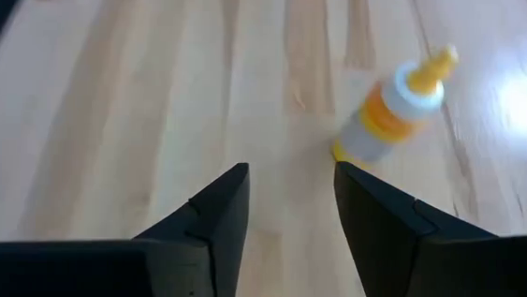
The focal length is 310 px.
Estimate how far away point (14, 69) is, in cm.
23.2
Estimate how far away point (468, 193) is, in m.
0.236
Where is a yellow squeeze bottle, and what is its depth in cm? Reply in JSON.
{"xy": [405, 98], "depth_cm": 15.1}
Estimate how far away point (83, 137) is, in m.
0.216
